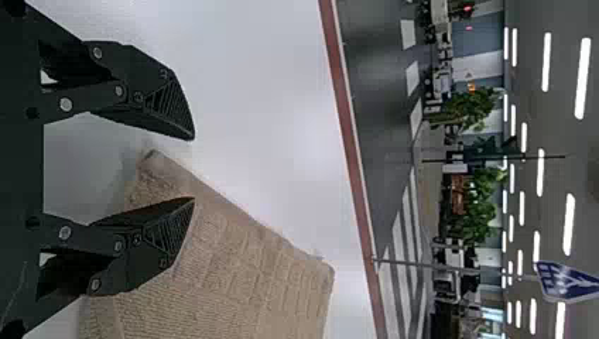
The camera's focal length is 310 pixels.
**Question:** How far off is the spot at (x=342, y=82) from whoever took this picture? Answer in metres. A rough figure will do. Format: JSON
**Answer:** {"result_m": 2.9}

**Question:** Which of the two, the spot at (x=373, y=31) or the spot at (x=496, y=199), is further from the camera? Format: JSON
**Answer:** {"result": "spot at (x=496, y=199)"}

**Question:** Tell me the distance between the spot at (x=475, y=204) and the spot at (x=546, y=95). Answer in metres. A rough figure will do. Format: JSON
**Answer:** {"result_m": 4.7}

**Question:** Do you think the spot at (x=475, y=204) or the spot at (x=546, y=95) is closer to the camera? Format: JSON
**Answer:** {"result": "spot at (x=546, y=95)"}

**Question:** Find the depth of the spot at (x=336, y=146). Answer in metres. A rough figure will do. Format: JSON
**Answer:** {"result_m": 0.5}

**Question:** What's the 3D distance the spot at (x=373, y=31) to the spot at (x=496, y=199)? Answer in metres. A rough figure will do. Format: JSON
**Answer:** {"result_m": 12.2}

**Question:** From this vantage point, how far off is the spot at (x=469, y=125)? Answer in metres. A rough figure will do. Format: JSON
**Answer:** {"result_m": 8.2}

